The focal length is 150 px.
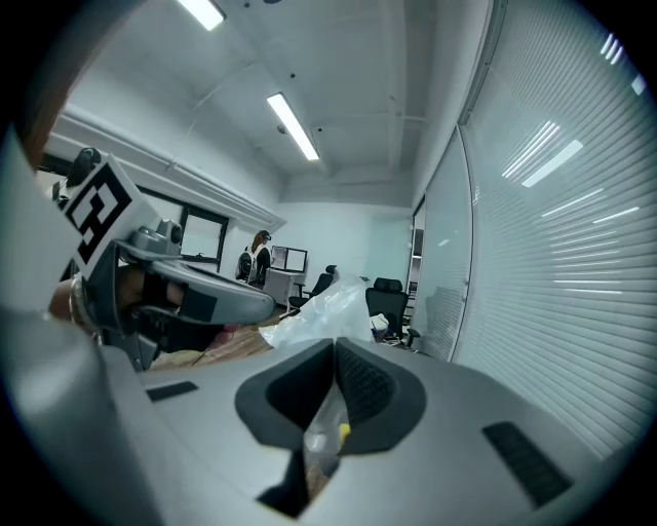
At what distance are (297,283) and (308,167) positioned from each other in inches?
105.97

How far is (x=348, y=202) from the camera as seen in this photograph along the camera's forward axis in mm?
3117

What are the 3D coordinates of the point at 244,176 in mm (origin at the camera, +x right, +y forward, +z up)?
(-1759, 2637, 1693)

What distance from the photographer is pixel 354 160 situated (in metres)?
3.016

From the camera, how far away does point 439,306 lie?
1.042 metres

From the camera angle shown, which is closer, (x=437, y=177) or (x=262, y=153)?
(x=437, y=177)

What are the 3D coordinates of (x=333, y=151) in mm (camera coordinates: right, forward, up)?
(9, 2816, 2255)

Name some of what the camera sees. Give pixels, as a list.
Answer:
- bag (326, 304)

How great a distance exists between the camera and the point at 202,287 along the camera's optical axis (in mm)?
80

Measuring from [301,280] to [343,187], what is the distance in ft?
7.308

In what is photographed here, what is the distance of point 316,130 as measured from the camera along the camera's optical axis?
90.71 inches

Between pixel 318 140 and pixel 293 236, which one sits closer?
pixel 318 140

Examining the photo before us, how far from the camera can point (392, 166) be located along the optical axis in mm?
2822

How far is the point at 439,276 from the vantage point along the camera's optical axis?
1.149 meters

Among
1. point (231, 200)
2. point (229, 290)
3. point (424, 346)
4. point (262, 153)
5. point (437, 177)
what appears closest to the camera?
point (229, 290)

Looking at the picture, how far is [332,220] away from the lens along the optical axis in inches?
124.93

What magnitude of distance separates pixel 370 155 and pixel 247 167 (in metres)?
2.512

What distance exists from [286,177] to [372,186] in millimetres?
2242
